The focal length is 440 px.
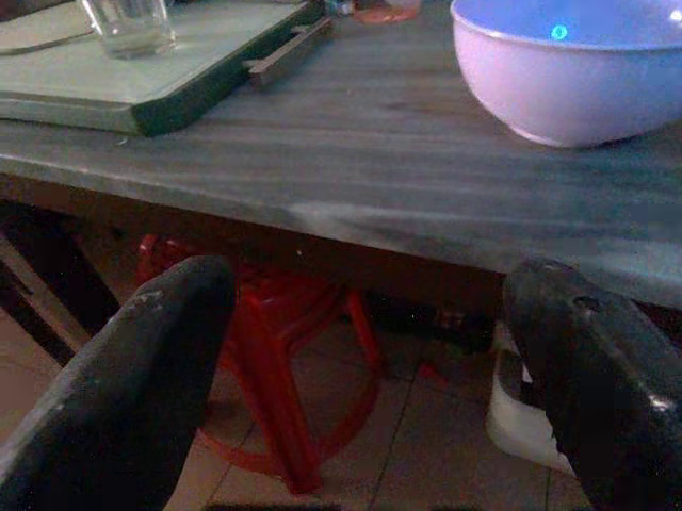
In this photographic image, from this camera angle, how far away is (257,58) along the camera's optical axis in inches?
14.04

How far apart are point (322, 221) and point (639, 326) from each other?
0.528 ft

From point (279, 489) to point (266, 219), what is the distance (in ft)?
2.352

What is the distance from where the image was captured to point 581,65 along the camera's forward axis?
0.174 meters

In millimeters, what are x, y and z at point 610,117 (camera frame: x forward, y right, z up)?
(192, 118, 61)

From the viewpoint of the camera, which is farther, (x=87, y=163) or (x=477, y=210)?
(x=87, y=163)

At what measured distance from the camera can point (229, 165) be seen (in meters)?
0.253

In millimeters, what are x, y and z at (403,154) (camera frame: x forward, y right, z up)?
(242, 33, 56)

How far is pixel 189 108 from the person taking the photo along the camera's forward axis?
295 mm

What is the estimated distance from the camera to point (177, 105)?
0.942 ft

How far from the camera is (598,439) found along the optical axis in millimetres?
67

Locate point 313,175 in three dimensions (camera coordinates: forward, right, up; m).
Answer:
(0.236, -0.017, 0.043)

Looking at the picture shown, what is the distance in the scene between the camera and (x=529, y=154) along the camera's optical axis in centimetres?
22.9

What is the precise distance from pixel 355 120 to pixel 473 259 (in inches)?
5.15

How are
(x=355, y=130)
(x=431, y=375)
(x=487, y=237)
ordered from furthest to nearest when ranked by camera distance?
1. (x=431, y=375)
2. (x=355, y=130)
3. (x=487, y=237)

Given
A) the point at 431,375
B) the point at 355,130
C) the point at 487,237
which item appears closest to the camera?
the point at 487,237

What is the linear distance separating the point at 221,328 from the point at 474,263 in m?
0.132

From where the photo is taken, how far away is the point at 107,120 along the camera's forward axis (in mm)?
289

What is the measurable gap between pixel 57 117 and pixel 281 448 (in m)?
0.562

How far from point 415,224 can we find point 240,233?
0.104 m

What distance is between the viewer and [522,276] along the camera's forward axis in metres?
0.097

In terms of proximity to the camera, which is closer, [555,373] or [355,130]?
[555,373]

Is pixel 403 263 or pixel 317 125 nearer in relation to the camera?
pixel 403 263
